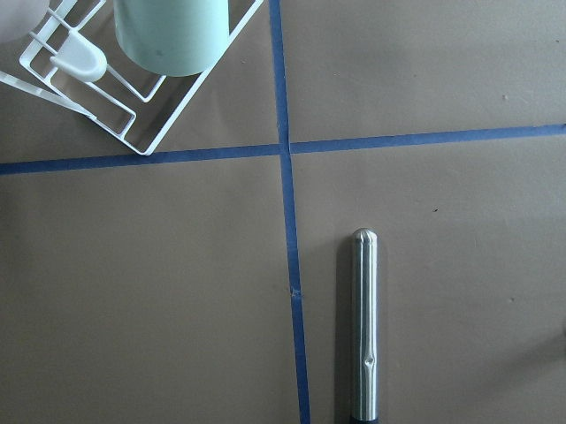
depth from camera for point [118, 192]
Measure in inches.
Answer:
14.4 in
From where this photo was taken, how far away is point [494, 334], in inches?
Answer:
15.4 in
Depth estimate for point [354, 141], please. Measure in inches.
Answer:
14.7 in
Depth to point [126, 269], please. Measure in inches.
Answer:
14.6 in
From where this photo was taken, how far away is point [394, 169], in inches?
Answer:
14.8 in
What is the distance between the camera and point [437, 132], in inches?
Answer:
14.8 in
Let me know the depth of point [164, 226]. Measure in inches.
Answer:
14.5 in
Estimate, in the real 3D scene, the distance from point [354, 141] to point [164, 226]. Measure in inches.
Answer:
7.4 in
